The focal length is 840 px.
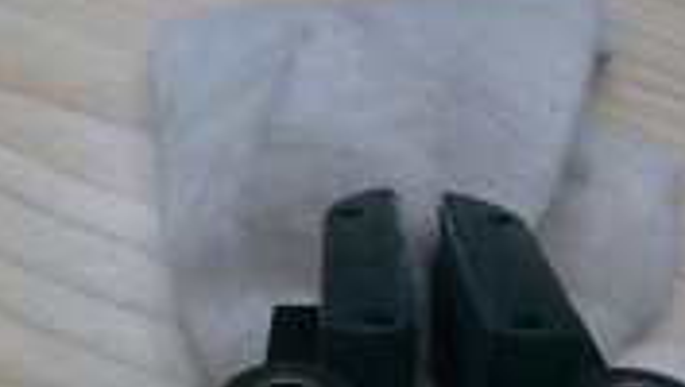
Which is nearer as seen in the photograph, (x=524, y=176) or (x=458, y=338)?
(x=458, y=338)

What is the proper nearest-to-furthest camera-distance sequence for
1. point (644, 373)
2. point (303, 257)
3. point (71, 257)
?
1. point (644, 373)
2. point (303, 257)
3. point (71, 257)

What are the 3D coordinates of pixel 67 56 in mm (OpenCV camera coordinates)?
(-55, -28, 172)

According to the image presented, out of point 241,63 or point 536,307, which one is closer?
point 536,307

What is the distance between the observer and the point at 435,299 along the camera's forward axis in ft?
0.339

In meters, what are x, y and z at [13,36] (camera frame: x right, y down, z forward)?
(-0.068, -0.032, 0.175)

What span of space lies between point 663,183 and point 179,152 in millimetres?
85

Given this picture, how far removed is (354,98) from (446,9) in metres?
0.040

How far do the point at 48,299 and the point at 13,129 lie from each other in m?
0.038

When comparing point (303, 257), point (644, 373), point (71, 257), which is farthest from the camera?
point (71, 257)

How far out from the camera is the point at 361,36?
0.151 m

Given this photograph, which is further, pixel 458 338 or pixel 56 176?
pixel 56 176

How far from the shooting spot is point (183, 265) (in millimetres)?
131

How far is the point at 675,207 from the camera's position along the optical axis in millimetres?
148

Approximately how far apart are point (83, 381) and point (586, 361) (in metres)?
0.089

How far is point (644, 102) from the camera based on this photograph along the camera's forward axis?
0.544ft

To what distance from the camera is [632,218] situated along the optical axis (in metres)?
0.138

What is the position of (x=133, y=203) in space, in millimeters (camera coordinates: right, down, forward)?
(-38, 2, 152)

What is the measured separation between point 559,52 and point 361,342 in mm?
95

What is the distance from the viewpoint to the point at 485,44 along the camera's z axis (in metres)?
0.153

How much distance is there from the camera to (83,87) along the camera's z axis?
0.167m

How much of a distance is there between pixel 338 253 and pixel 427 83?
58mm

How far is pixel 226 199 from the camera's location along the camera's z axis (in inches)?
5.20
